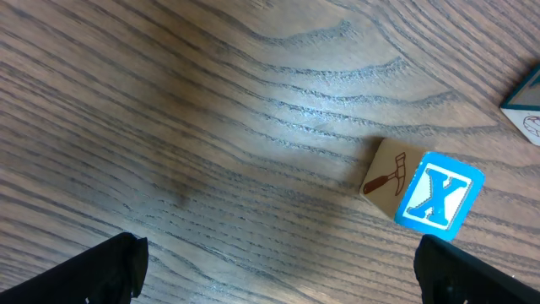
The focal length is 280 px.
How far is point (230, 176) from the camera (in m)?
0.13
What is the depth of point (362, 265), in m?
0.14
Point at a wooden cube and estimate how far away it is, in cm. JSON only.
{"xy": [420, 185], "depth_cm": 10.5}
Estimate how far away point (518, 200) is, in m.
0.15
